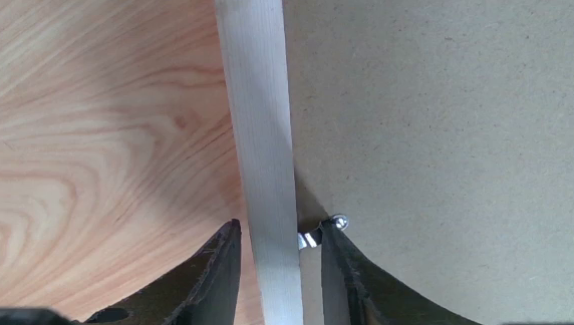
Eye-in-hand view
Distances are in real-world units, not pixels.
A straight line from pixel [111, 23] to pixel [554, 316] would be 21.7 centimeters long.
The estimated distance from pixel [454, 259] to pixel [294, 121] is 8.9 centimeters.
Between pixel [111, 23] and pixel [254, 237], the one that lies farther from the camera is pixel [254, 237].
